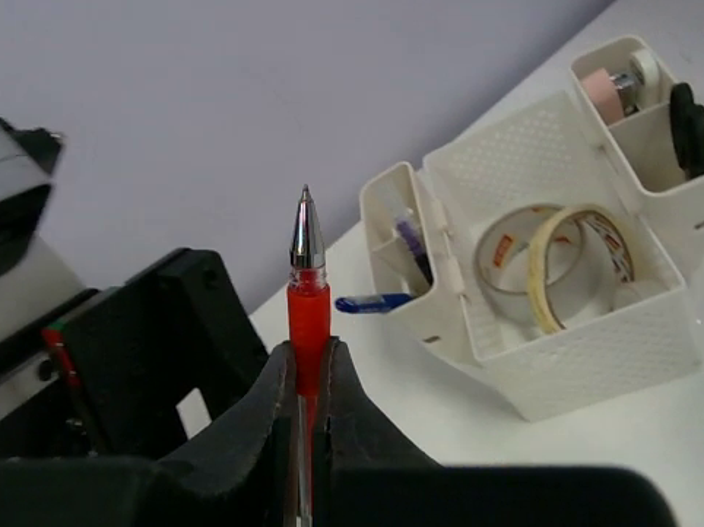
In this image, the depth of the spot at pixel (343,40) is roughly 544 millimeters.
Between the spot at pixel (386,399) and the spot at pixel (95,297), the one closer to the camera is the spot at pixel (95,297).
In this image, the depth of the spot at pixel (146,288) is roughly 187 millimeters.
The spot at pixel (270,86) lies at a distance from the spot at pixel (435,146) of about 206 millimeters.
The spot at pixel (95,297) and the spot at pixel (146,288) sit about 16 millimeters from each other.
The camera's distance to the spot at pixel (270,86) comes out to 539 millimeters.
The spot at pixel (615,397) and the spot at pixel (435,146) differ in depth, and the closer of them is the spot at pixel (615,397).
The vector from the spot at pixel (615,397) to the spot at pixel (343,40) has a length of 384 millimeters.
